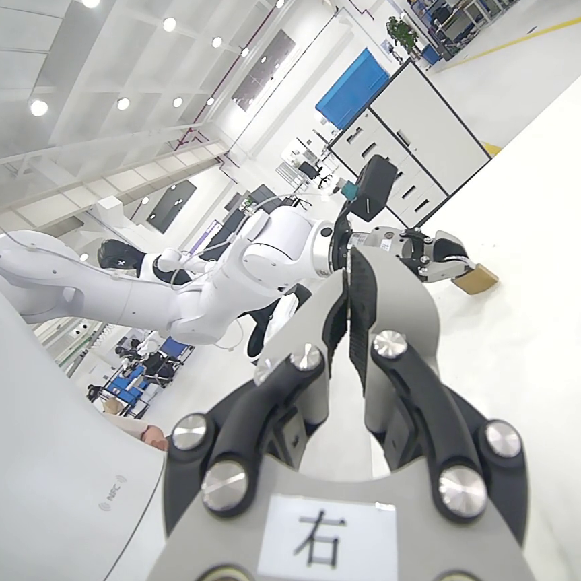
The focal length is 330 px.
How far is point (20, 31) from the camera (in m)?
2.570
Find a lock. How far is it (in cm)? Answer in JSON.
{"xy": [481, 279], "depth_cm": 37.5}
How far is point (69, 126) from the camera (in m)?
3.709
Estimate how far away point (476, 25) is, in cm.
411.1
